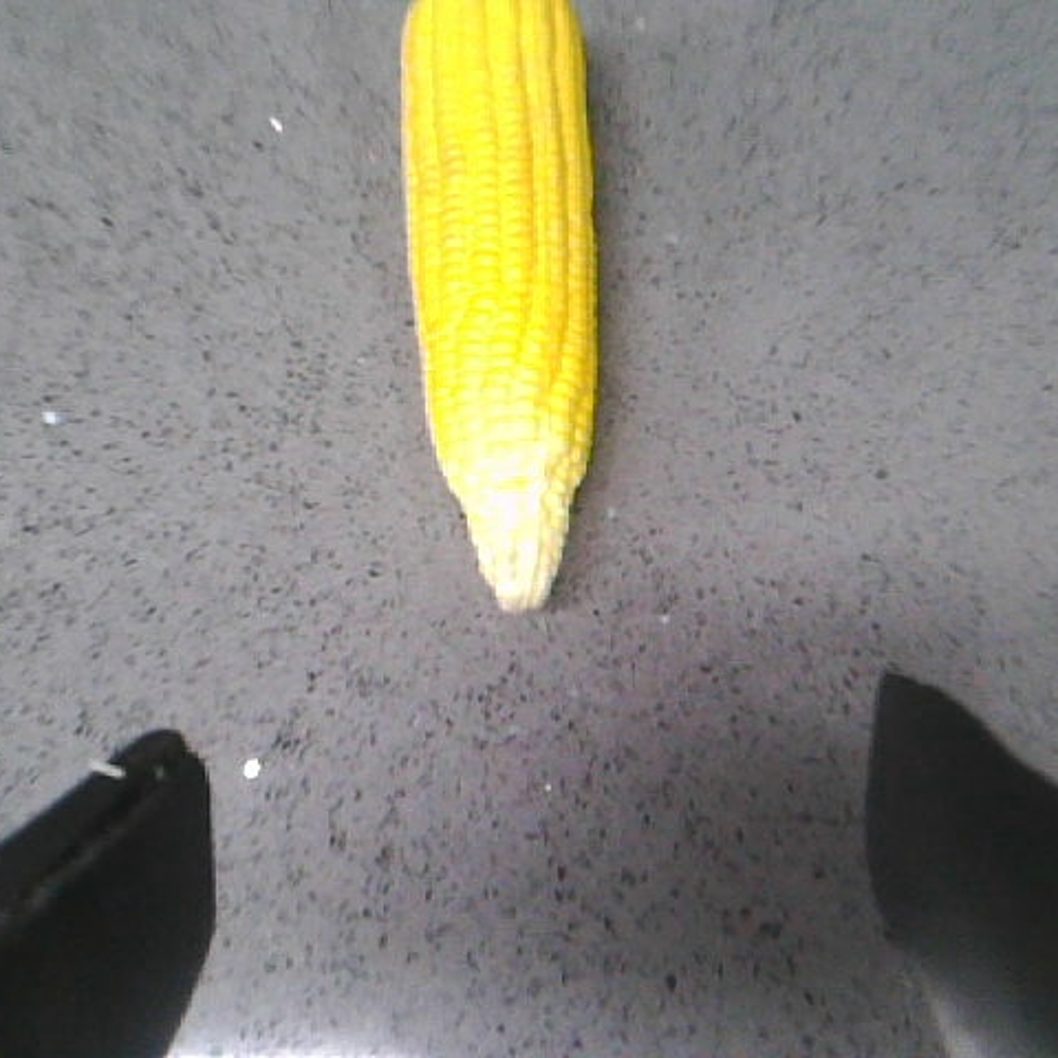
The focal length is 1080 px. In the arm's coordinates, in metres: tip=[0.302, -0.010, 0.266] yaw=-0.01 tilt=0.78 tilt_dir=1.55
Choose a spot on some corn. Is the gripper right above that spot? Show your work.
Corn: pixel (497, 148)
Spot straight below the gripper: (548, 903)
Gap right in the image ≈ -0.009 m
Gap up in the image ≈ 0.174 m
Image right, in the arm's axes = (cos(yaw), sin(yaw)) = (cos(-0.01), sin(-0.01)) = (1.000, -0.010)
Image up, in the arm's axes = (-sin(yaw), cos(yaw)) = (0.010, 1.000)
Move = gap right × image right + gap up × image up = -0.009 × (1.000, -0.010) + 0.174 × (0.010, 1.000) = (-0.007, 0.174) m
New position = tip + move = (0.302, -0.010) + (-0.007, 0.174) = (0.295, 0.164) m
Length of the move = √((-0.007)² + 0.174²) = 0.174 m
Lined up (within 0.02 m)? 0.174 ≥ 0.02, so no
